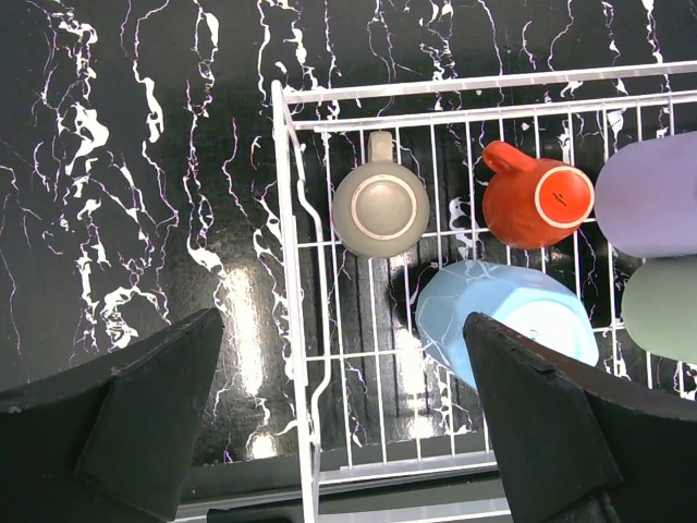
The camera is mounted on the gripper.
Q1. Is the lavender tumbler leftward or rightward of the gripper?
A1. Right.

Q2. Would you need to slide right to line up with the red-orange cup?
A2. Yes.

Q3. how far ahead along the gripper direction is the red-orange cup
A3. Approx. 11.6 cm.

